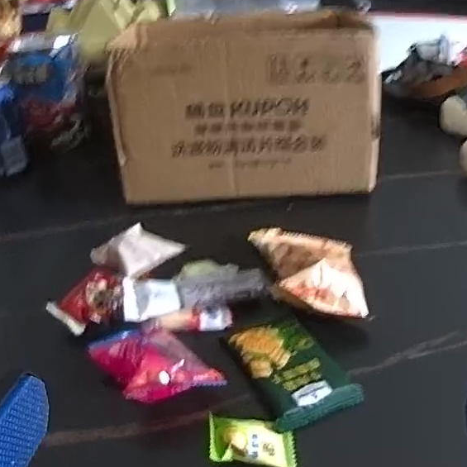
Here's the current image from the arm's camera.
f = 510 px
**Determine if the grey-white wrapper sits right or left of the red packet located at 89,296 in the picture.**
Right

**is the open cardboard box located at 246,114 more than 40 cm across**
No

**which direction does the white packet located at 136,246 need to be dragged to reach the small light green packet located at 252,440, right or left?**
Right

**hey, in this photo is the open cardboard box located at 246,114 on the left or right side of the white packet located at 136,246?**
Right

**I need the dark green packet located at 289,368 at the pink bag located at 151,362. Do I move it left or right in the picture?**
Left

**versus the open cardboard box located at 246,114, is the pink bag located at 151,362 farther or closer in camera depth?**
Closer

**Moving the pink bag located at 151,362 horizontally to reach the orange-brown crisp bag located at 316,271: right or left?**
Right

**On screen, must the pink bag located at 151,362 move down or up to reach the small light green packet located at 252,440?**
Down

